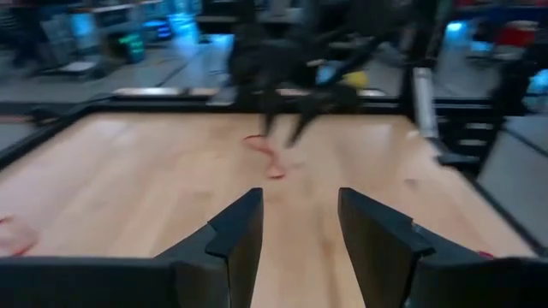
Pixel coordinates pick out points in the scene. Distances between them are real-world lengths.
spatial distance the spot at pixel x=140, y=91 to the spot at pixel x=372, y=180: 0.615 m
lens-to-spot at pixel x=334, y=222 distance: 0.342 m
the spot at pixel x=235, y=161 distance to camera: 0.463 m
